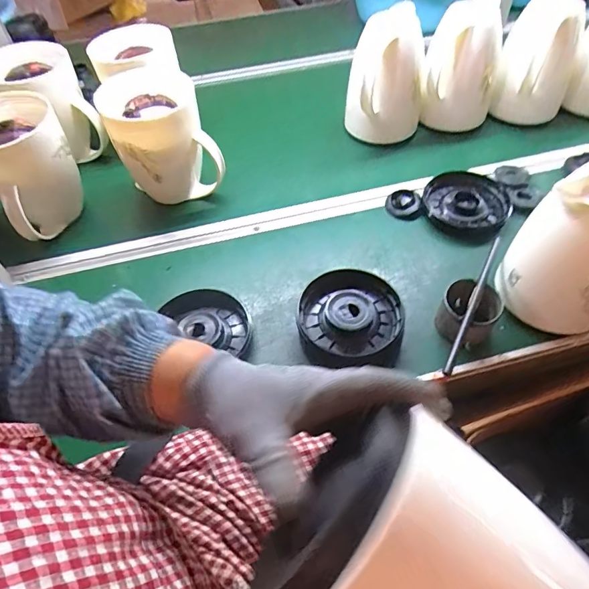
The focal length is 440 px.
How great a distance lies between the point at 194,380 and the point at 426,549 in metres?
0.17

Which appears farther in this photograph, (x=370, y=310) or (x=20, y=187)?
(x=20, y=187)

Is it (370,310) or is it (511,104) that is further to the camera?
(511,104)

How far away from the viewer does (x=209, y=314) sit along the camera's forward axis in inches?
24.25

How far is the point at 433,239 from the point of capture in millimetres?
701

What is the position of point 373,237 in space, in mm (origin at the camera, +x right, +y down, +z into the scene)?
(124, -90, 696)

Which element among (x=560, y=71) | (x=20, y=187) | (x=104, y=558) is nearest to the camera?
(x=104, y=558)

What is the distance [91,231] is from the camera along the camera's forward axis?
764 millimetres

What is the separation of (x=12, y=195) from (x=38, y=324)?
0.44 m

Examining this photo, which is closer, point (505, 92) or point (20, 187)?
point (20, 187)

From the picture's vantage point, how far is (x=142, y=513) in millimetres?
277

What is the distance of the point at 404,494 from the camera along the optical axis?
7.59 inches

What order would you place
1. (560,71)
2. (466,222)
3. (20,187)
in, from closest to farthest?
(20,187), (466,222), (560,71)

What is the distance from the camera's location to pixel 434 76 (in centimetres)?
77.9

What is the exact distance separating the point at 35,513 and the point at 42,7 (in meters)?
1.08

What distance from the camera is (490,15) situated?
730mm

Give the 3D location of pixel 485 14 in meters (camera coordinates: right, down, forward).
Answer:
(0.315, -0.461, 0.725)

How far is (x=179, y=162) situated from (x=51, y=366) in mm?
462

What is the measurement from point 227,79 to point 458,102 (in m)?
0.46

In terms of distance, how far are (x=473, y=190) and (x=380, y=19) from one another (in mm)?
316

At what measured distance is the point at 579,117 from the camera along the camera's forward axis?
2.844 feet

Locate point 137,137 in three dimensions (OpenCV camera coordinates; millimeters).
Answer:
(-220, -220, 617)

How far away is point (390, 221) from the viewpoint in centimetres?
72.1
